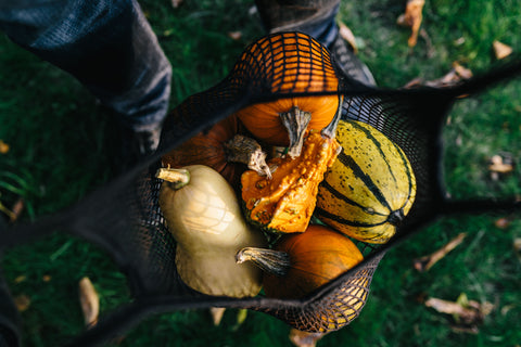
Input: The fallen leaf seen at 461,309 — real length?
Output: 13.6 centimetres
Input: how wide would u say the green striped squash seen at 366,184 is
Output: 12.7 centimetres
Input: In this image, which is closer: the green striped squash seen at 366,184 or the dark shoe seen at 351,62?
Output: The green striped squash
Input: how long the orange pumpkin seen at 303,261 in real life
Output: 16.1 centimetres
